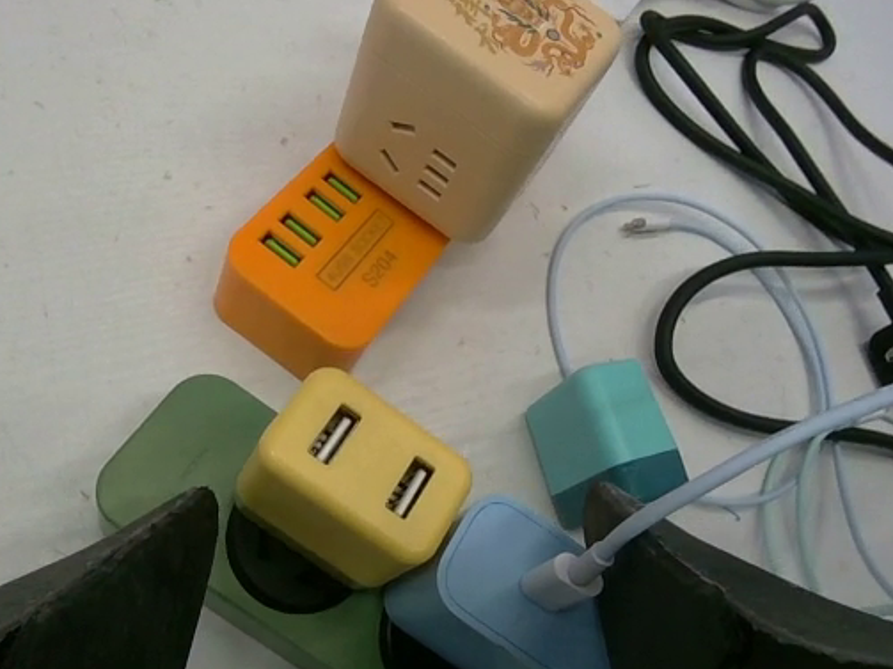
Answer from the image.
<question>From the camera's view, to sweep the teal USB plug located at (599, 428) away from the gripper, do you sweep to the right?</question>
<answer>Yes</answer>
<question>In a mirror-image copy of this picture, where would the green power strip located at (201, 433) be relative to the light blue plug located at (460, 606): left or right?</question>
<answer>Right</answer>
<question>Going left to right through the image, is the green power strip located at (201, 433) the first of the green power strip located at (201, 433) and the light blue plug located at (460, 606) you would count?</question>
<answer>Yes</answer>
<question>Which side of the teal USB plug located at (599, 428) is the midpoint between the teal USB plug located at (599, 428) and the orange USB hub located at (324, 265), left or right?</question>
<answer>Left</answer>
<question>Would a student be correct in claiming the camera is closer to the teal USB plug located at (599, 428) than to the light blue plug located at (460, 606)?</question>
<answer>No</answer>
<question>Raising the minimum range of a depth filter until one of the teal USB plug located at (599, 428) or the light blue plug located at (460, 606) is dropped, which goes first?</question>
<answer>The light blue plug</answer>
